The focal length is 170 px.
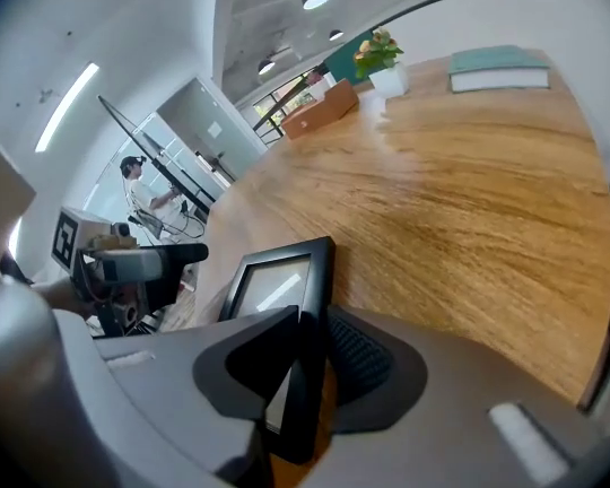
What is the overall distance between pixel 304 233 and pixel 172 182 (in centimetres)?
103.4

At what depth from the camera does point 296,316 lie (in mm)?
106

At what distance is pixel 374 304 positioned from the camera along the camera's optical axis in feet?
0.325

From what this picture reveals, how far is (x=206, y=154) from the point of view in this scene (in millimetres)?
3125

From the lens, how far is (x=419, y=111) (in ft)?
0.595

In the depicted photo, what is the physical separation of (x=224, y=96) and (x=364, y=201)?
3.470m

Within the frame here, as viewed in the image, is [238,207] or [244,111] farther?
[244,111]

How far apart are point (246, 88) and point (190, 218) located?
4477mm

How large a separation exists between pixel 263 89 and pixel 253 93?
33.5 centimetres

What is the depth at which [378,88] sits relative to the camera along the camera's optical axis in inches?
10.44

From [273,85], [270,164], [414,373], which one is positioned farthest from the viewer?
[273,85]

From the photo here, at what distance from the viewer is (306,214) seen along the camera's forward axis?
20.4 cm

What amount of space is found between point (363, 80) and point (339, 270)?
1021mm

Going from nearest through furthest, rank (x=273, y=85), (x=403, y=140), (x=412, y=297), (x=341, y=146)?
(x=412, y=297), (x=403, y=140), (x=341, y=146), (x=273, y=85)

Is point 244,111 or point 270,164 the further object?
point 244,111

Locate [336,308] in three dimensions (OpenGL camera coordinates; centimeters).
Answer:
(1.9, -4.1, -10.3)

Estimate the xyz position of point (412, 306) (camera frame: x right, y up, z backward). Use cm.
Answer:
(5.9, -3.6, -8.4)

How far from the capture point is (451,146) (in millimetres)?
118

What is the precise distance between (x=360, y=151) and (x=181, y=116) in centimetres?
411.6

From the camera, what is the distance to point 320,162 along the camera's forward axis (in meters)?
0.274

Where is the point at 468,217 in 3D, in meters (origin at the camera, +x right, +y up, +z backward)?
(0.107, 0.015, -0.084)

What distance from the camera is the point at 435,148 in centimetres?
13.0

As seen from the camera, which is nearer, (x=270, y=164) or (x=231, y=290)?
(x=231, y=290)
